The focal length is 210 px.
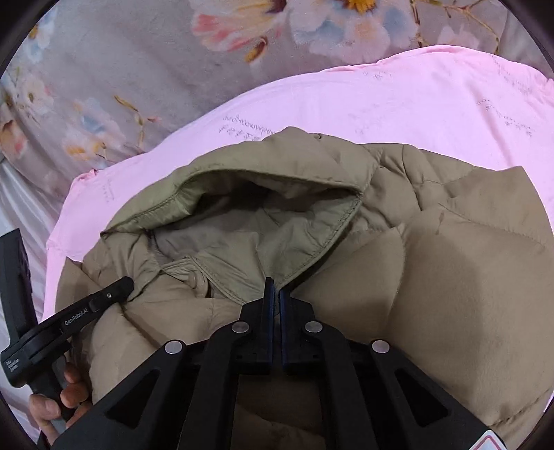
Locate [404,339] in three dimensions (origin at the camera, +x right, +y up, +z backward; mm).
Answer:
(51, -43, -67)

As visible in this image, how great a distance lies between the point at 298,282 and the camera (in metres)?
0.111

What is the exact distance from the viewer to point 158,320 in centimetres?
11.5

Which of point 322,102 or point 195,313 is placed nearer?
point 195,313

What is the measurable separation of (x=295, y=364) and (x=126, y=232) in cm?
20.1

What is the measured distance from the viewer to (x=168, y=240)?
16.9cm

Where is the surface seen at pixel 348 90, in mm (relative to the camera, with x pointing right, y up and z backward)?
(88, 177, -216)

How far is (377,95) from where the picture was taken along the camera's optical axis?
19.6cm

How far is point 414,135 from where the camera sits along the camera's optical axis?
0.487 feet

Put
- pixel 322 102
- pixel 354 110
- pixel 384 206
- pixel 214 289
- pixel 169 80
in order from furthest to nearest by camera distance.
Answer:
1. pixel 169 80
2. pixel 322 102
3. pixel 354 110
4. pixel 214 289
5. pixel 384 206

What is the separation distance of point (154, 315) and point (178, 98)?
389mm

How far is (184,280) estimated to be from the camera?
14.3 centimetres

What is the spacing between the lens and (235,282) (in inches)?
4.94

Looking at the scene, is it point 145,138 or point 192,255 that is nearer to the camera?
point 192,255

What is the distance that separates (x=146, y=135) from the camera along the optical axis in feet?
1.277

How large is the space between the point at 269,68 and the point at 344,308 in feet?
1.241

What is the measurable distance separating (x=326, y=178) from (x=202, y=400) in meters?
0.106

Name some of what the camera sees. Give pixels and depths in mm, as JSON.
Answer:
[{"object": "pink sheet", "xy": [381, 104], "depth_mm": 184}]
